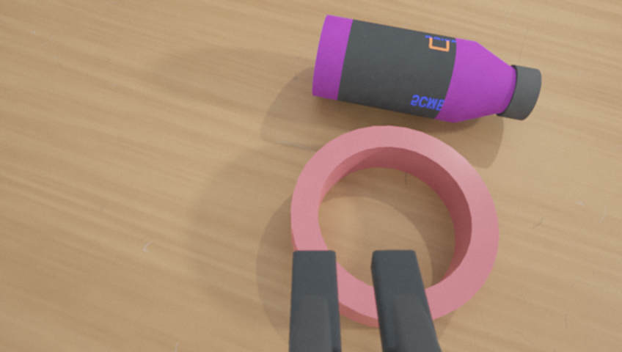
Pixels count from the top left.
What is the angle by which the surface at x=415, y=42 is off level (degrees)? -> 1 degree
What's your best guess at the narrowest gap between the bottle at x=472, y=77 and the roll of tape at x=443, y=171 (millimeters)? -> 15 mm
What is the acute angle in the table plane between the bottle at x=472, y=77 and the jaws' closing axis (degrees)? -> 12 degrees
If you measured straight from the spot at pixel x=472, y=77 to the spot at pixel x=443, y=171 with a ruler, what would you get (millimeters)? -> 52 mm
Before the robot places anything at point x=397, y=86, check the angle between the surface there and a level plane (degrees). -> 62 degrees
